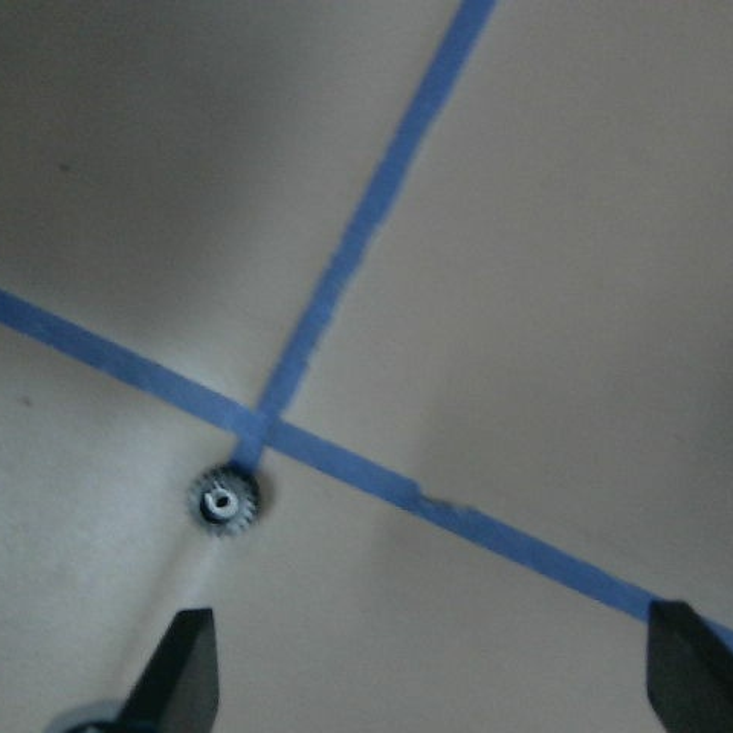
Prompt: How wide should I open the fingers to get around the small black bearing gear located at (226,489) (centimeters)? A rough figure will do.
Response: Side to side, the width of the small black bearing gear located at (226,489) is about 2 centimeters.

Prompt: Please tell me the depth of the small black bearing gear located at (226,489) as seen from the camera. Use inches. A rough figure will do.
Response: From the viewpoint of this photo, the small black bearing gear located at (226,489) is 9 inches away.

